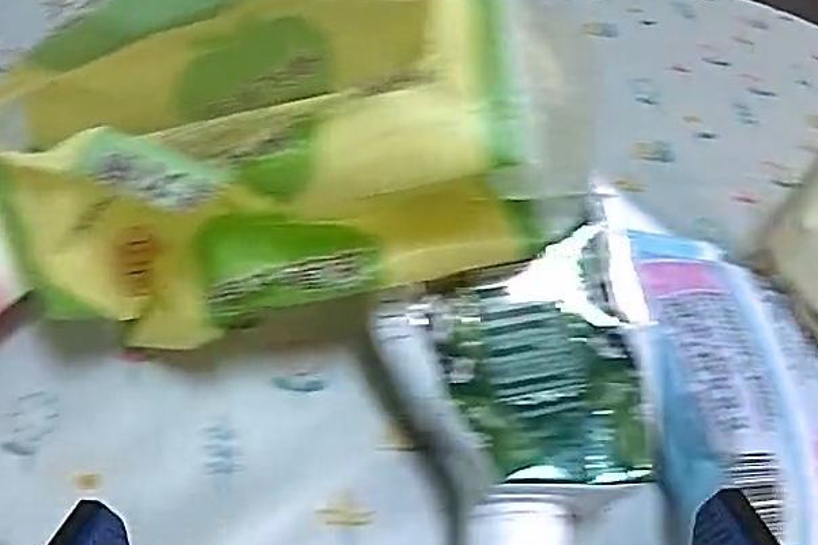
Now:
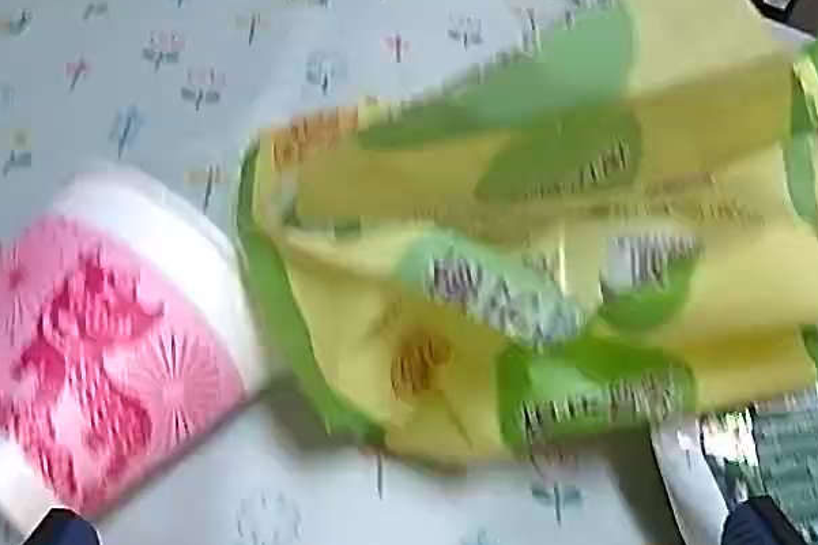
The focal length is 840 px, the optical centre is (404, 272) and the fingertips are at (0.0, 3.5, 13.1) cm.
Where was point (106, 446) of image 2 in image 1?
out of view
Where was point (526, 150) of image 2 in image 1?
[213, 62]
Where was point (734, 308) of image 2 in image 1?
[373, 171]
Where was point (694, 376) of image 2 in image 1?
[386, 250]
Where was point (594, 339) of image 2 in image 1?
[250, 211]
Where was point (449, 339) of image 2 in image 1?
[155, 233]
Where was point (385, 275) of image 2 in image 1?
[72, 174]
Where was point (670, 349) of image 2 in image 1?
[354, 225]
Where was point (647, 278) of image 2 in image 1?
[278, 148]
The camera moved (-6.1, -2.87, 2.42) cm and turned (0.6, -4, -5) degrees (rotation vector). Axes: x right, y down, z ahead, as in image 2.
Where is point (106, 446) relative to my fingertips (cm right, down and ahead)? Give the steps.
Match in image 1: out of view, so can't triangulate
Depth by eye ≈ 17.9 cm
Right of the camera ≈ -6.8 cm
Down from the camera ≈ 3.9 cm
From the fingertips = (right, down, depth) − fingertips = (-6.8, 3.9, 17.9) − (0.0, 3.5, 13.1) = (-6.8, 0.4, 4.8) cm
Between the fingers? no
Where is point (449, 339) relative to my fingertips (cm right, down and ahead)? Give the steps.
Match in image 1: (155, 233)
Lens distortion: small
Corrected for the turn = (155, 233) rotated by (-0.6, 4, 5) degrees = (222, 224)
Parallax in x = 222 − 449 = -227 px
Pixels from centre = 222 − 404 = -182 px
Depth = (focal length × move right − pixels from centre × move ahead) ÷ parallax = (840 × (-6.1) − (-182) × 2.42) ÷ (-227) = (-5124 − (-440.44)) ÷ (-227) = -4683.56 ÷ (-227) = 20.6 cm
Right of the camera = (x − centre x) × depth ÷ focal length = (449 − 404) × 20.6 ÷ 840 = 1.1 cm
Down from the camera = (y − centre y) × depth ÷ focal length = (339 − 272) × 20.6 ÷ 840 = 1.6 cm
From the fingertips = (right, down, depth) − fingertips = (1.1, 1.6, 20.6) − (0.0, 3.5, 13.1) = (1.1, -1.9, 7.5) cm
Between the fingers? no
